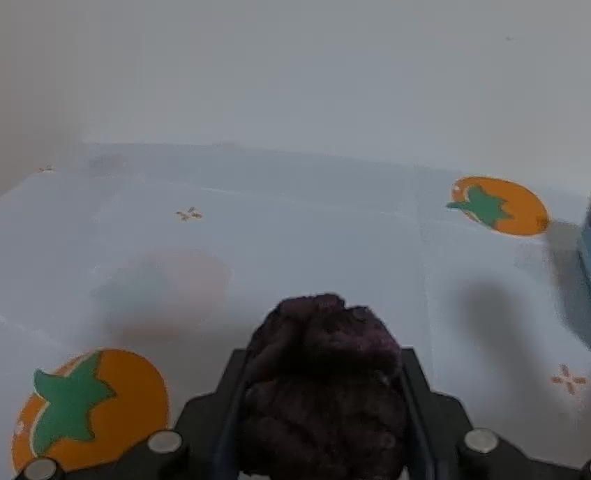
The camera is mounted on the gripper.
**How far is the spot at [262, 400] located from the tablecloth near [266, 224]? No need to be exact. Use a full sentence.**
The estimated distance from the tablecloth near [266, 224] to the spot at [262, 400] is 9 inches.

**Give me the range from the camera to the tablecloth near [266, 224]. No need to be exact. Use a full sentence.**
In this image, the depth of the tablecloth near [266, 224] is roughly 12 inches.

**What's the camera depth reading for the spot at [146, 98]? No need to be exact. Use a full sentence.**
The depth of the spot at [146, 98] is 16 inches.

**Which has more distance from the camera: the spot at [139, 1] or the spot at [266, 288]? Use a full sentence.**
Of the spot at [266, 288] and the spot at [139, 1], the more remote from the camera is the spot at [139, 1].

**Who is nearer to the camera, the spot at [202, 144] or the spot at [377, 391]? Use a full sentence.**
Of the spot at [202, 144] and the spot at [377, 391], nearest the camera position is the spot at [377, 391].

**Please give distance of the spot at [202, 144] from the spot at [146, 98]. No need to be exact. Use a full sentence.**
The distance of the spot at [202, 144] from the spot at [146, 98] is about 3 inches.

